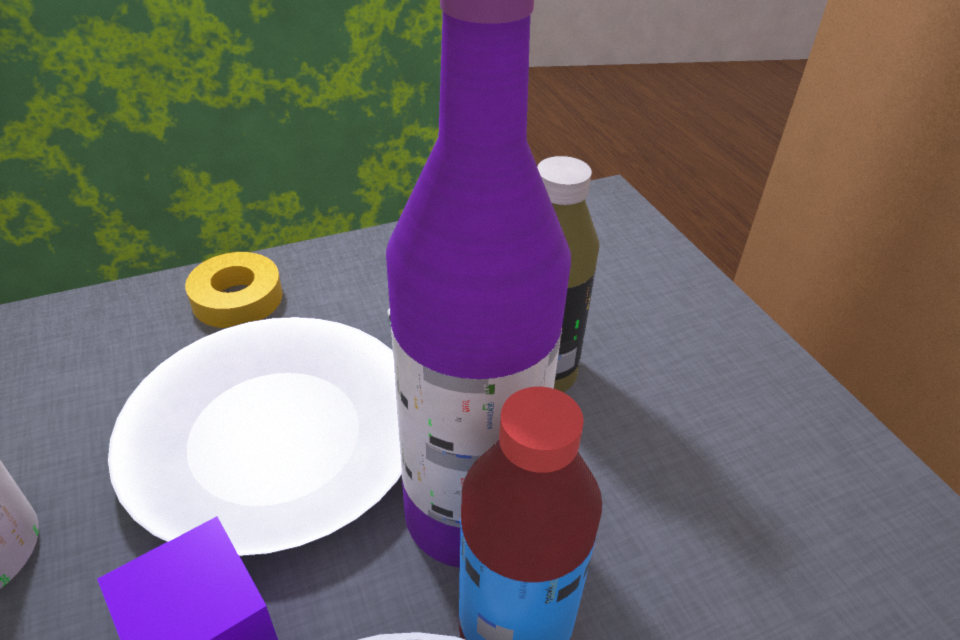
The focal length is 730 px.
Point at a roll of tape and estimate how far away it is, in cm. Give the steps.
Position in the image: (229, 276)
Edges: (189, 299), (279, 278)
Apparent size = sqrt((279 - 189)^2 + (299 - 278)^2) = 92 px
Physical size: about 6.5 cm
Depth = focal length * physical size / apparent size = 730 * 6.5 / 92 = 51.6 cm
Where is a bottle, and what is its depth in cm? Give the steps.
Position in the image: (528, 523)
Edges: (461, 512), (601, 514)
Apparent size = sqrt((601 - 461)^2 + (514 - 512)^2) = 140 px
Physical size: about 5.5 cm
Depth = focal length * physical size / apparent size = 730 * 5.5 / 140 = 28.7 cm
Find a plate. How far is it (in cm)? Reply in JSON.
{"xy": [261, 434], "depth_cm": 45.5}
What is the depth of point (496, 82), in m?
0.236
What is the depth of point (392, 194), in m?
0.995
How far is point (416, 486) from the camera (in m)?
0.366
